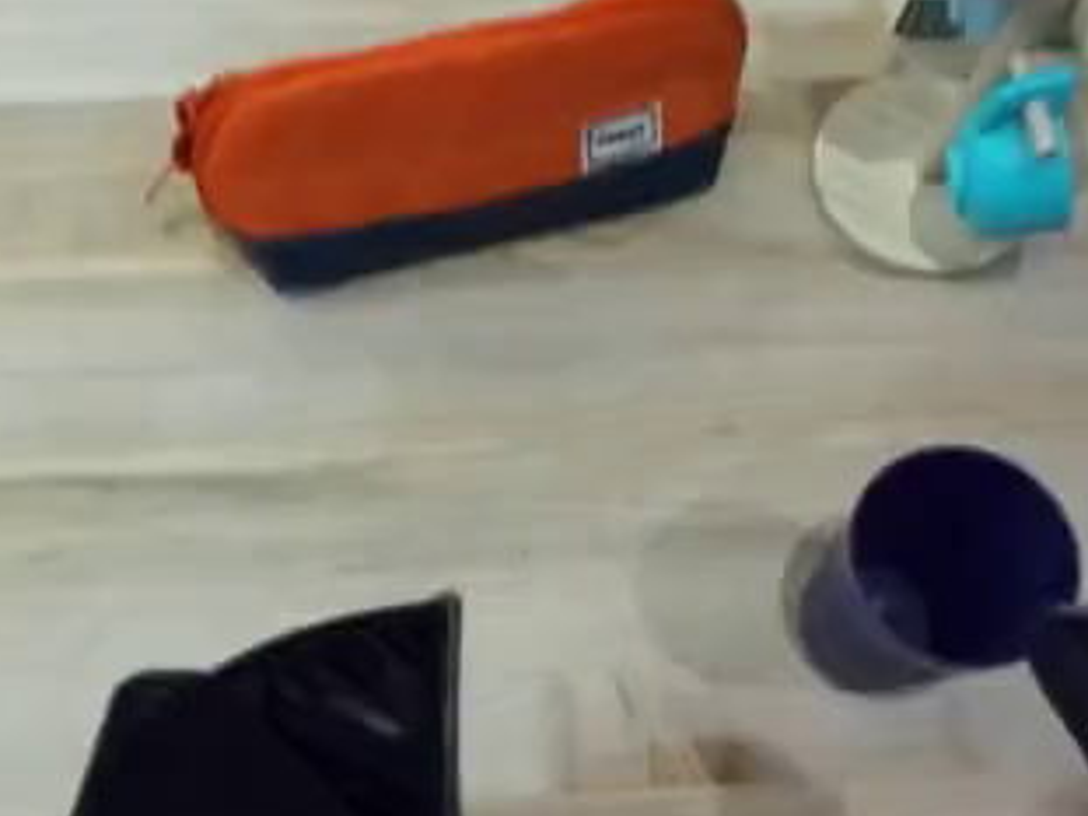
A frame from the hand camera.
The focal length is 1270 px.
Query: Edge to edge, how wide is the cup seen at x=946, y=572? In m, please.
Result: 0.075
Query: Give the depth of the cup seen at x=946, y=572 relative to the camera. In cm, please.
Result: 48.0
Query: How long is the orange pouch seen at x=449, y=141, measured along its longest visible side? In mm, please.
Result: 230
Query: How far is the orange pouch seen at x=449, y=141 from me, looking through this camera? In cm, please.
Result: 50.2
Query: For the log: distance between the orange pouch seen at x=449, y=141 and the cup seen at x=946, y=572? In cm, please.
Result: 25.3
